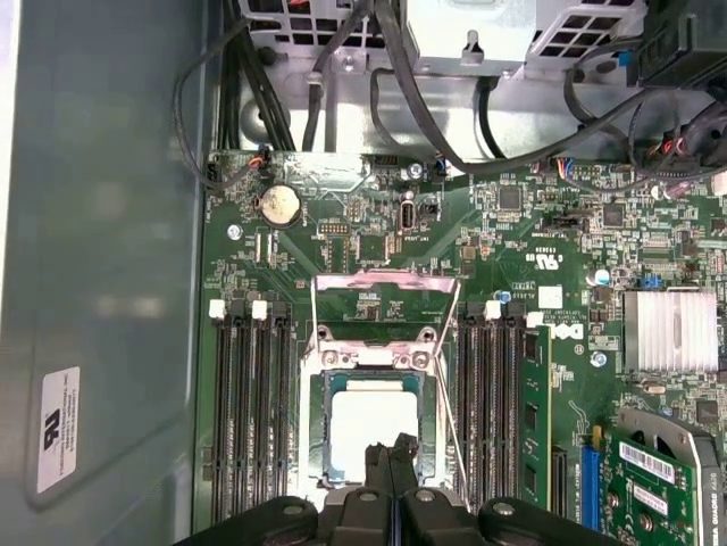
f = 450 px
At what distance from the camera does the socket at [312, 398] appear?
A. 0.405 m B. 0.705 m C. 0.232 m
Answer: C.
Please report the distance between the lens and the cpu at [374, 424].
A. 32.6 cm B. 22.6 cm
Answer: B.
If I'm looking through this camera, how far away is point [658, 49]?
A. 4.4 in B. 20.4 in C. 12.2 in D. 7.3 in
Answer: D.
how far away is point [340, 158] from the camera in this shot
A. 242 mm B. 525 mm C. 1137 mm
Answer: A.
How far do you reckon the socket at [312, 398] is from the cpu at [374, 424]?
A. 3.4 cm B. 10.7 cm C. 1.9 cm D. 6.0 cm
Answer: A.
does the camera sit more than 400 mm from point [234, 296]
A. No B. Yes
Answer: A.
